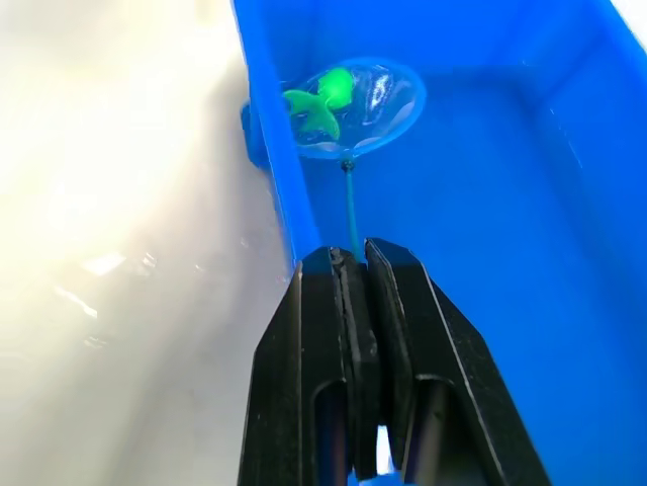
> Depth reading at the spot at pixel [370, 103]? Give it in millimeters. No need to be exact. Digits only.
194
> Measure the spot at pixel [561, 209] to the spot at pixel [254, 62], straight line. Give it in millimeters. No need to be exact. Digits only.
196
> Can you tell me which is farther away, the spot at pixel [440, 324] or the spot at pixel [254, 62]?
spot at pixel [254, 62]
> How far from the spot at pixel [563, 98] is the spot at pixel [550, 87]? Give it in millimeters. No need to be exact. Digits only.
11
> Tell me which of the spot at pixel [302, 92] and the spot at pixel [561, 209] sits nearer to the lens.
spot at pixel [302, 92]
